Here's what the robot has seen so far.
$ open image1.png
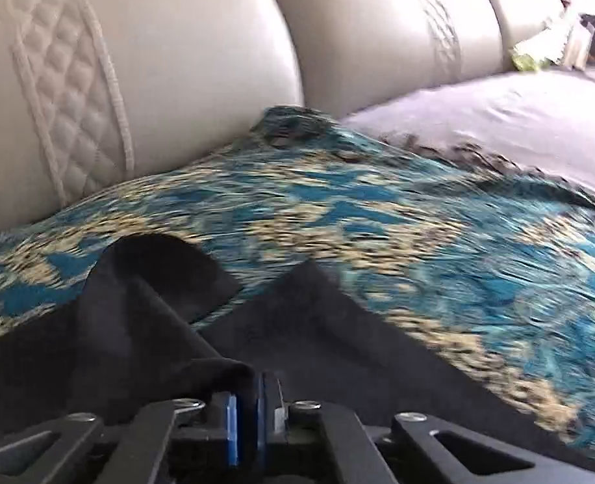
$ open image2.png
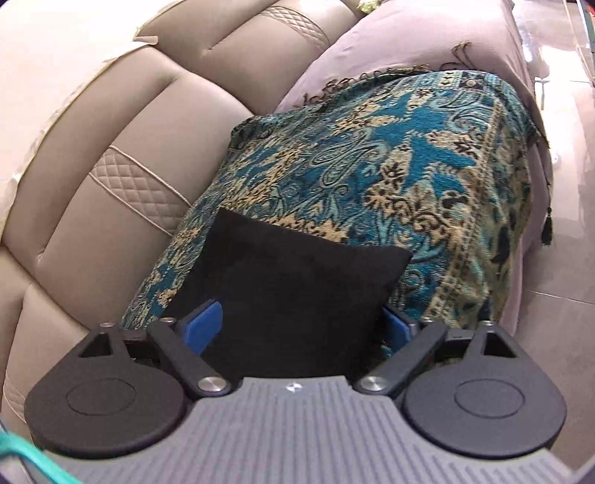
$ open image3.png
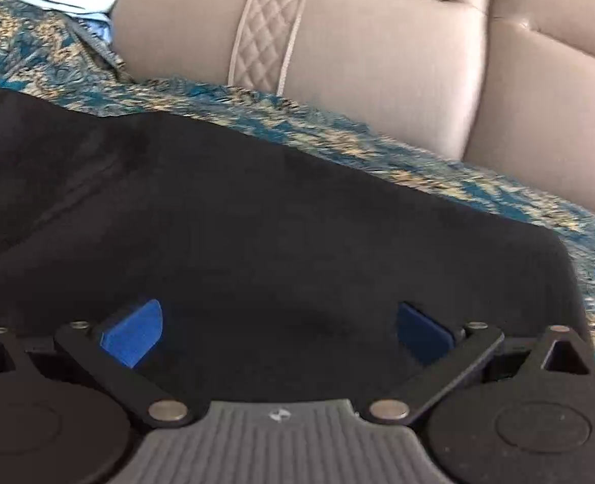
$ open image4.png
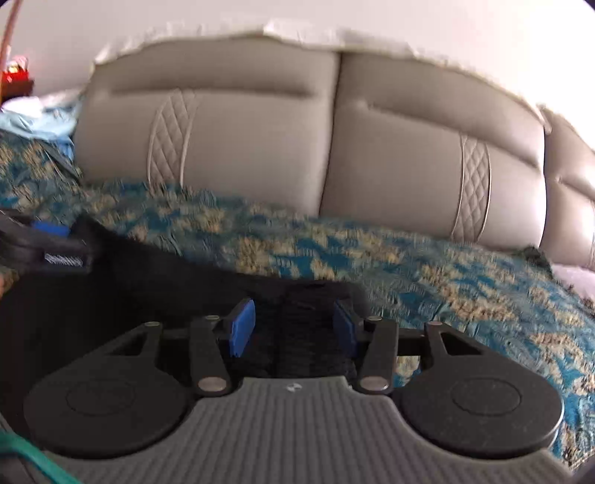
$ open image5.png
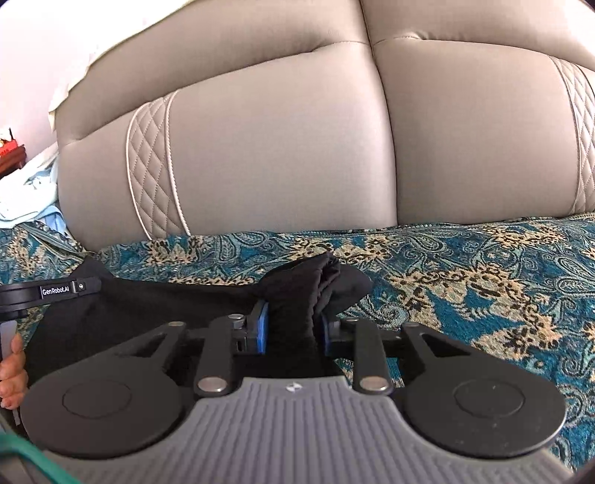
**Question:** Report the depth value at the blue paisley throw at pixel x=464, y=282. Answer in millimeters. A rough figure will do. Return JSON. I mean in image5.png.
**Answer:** {"result_mm": 193}

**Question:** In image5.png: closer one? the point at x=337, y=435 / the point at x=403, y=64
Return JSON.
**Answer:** {"result": "point at x=337, y=435"}

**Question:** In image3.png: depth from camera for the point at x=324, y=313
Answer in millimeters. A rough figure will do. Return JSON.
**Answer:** {"result_mm": 174}

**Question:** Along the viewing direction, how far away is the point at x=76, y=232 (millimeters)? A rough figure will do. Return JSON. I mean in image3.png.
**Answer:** {"result_mm": 188}

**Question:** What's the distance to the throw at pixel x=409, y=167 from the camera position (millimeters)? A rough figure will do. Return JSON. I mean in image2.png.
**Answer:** {"result_mm": 195}

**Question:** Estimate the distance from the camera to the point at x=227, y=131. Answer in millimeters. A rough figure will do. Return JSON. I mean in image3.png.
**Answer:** {"result_mm": 266}

